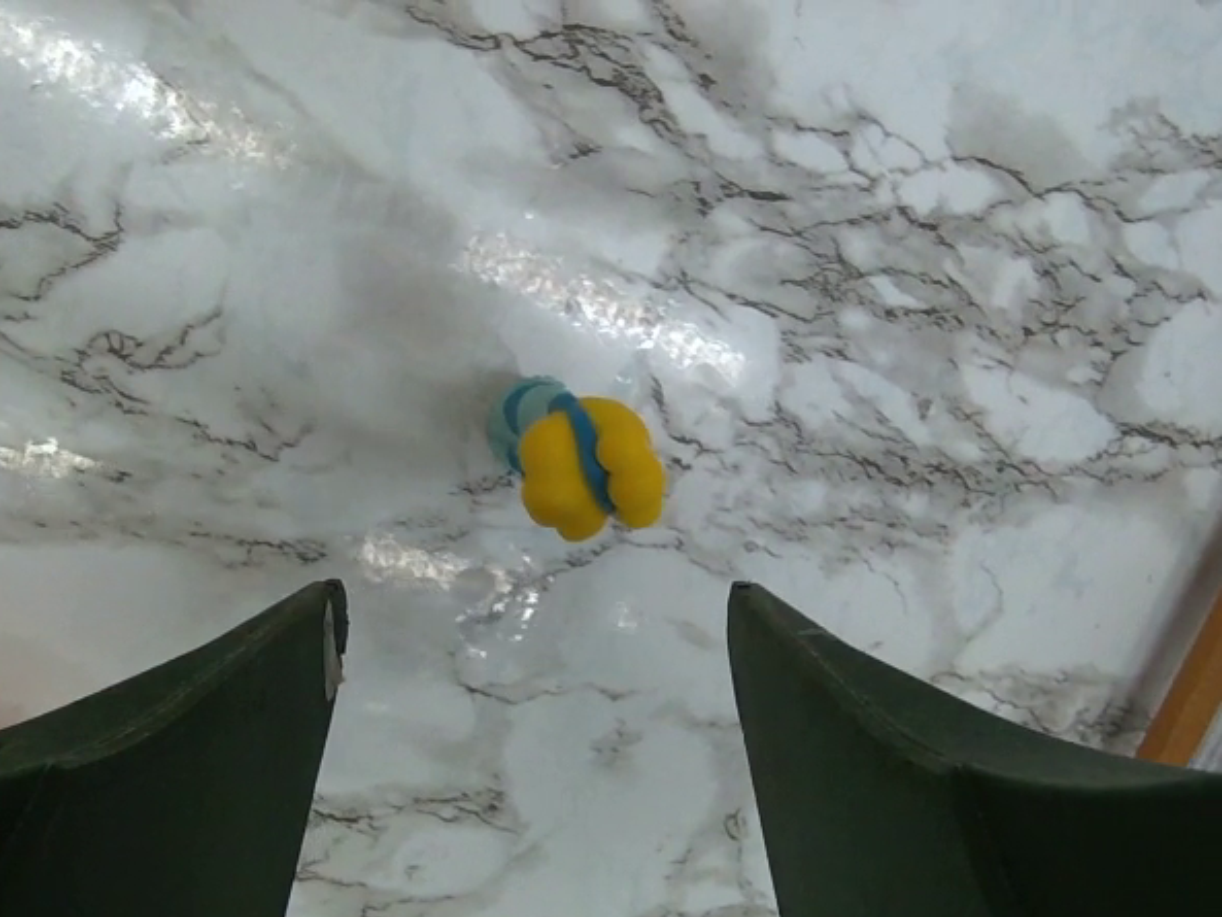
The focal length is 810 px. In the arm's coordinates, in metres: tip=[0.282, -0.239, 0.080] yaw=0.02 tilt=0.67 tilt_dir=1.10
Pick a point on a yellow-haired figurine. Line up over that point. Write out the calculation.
Yellow-haired figurine: at (588, 464)
Going straight down, the gripper lands at: (453, 508)
Offset right in the picture: about 0.018 m
Offset up in the picture: about 0.022 m
Picture right, in the arm's axes = (cos(yaw), sin(yaw)) = (cos(0.02), sin(0.02)) = (1.000, 0.020)
Picture up, in the arm's axes = (-sin(yaw), cos(yaw)) = (-0.020, 1.000)
Move = offset right * picture right + offset up * picture up = 0.018 * (1.000, 0.020) + 0.022 * (-0.020, 1.000) = (0.018, 0.022) m
Goal = tip + move = (0.282, -0.239) + (0.018, 0.022) = (0.300, -0.217) m
Distance to move = sqrt(0.018^2 + 0.022^2) = 0.028 m
Lined up before moving (within 0.02 m)? 0.028 >= 0.02, so no
